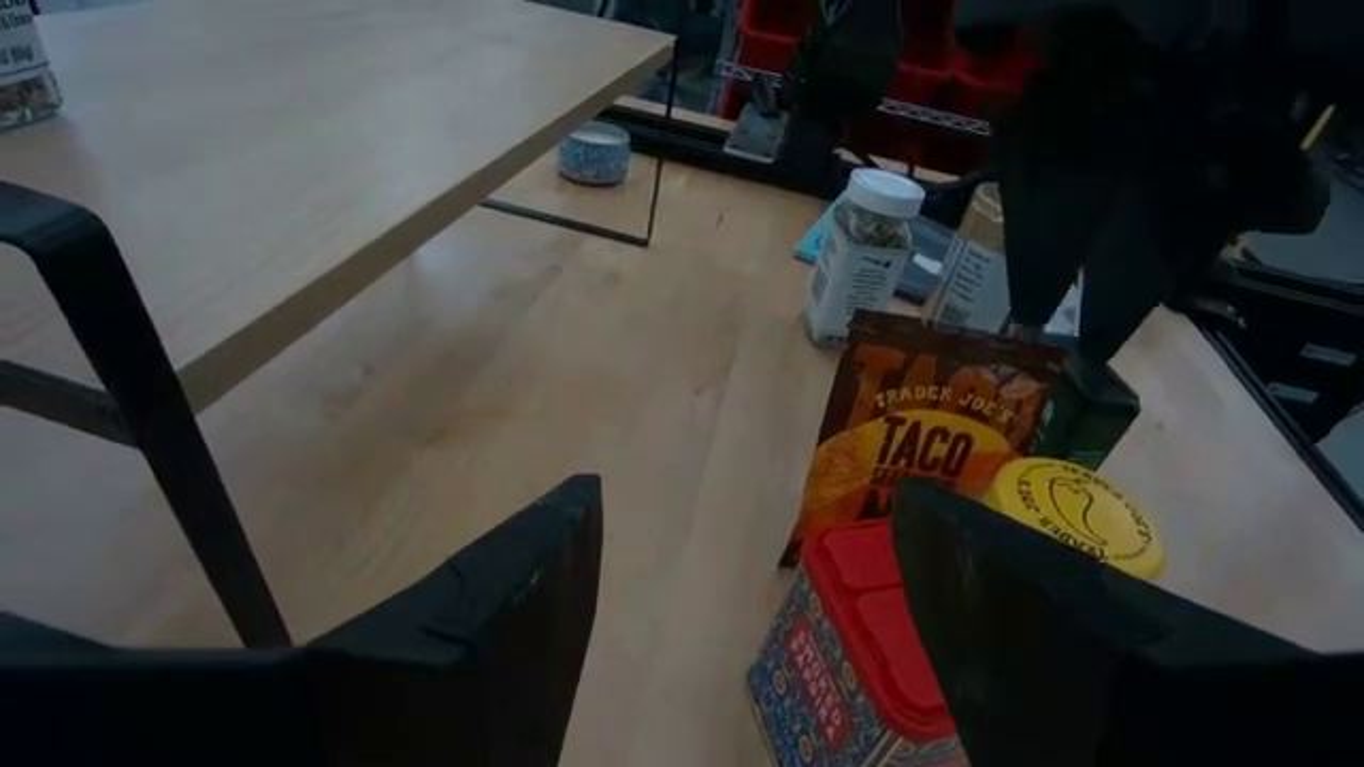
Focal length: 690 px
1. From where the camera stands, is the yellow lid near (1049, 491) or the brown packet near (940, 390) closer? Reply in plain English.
Out of the yellow lid near (1049, 491) and the brown packet near (940, 390), closest to the camera is the yellow lid.
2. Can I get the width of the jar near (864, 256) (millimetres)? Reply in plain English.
To grasp the jar near (864, 256), the gripper must open about 50 mm.
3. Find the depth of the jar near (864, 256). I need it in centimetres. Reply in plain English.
The z-distance from the camera to the jar near (864, 256) is 41.2 cm.
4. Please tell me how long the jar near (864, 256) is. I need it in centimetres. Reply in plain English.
The maximum extent of the jar near (864, 256) is roughly 10.9 cm.
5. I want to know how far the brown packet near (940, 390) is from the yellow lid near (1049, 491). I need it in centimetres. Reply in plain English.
Measured in 3D, the distance from the brown packet near (940, 390) to the yellow lid near (1049, 491) is 6.0 cm.
